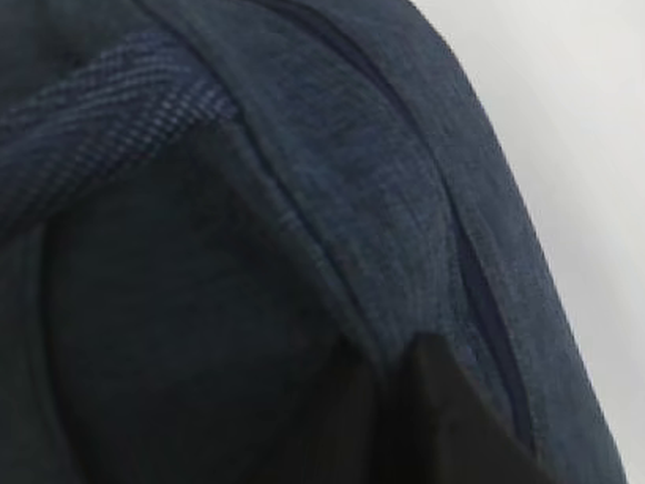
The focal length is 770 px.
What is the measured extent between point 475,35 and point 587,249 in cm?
14.4

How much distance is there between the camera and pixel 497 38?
462mm

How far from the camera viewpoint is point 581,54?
501 mm

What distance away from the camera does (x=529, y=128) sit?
0.46 meters

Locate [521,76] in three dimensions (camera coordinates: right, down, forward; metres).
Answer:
(0.122, -0.102, 0.464)

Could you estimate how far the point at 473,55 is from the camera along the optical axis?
1.467ft

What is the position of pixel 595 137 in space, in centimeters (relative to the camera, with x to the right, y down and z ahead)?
(17.5, -6.7, 48.5)

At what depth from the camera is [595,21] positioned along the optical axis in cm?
51.9

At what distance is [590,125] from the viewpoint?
486 mm

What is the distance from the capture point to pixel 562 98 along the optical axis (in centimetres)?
47.8

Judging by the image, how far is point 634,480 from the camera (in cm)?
42.7

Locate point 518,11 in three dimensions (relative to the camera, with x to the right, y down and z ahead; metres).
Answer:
(0.124, -0.146, 0.478)

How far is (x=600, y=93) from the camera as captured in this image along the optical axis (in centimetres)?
49.9
